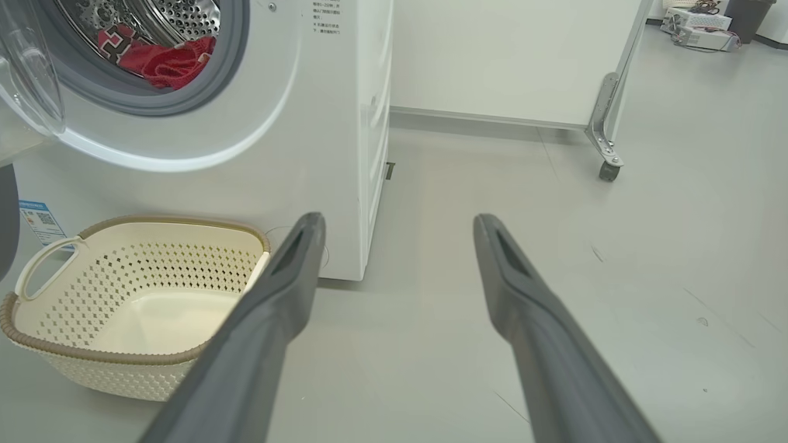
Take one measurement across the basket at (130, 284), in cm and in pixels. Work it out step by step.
True size ≈ 23.9 cm
Edges: (64, 374), (180, 218)
Size in pixels = √((180 − 64)² + (374 − 218)²) = 194 px
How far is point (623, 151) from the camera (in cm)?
111.6
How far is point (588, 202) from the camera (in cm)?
89.6
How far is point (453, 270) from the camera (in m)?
0.701
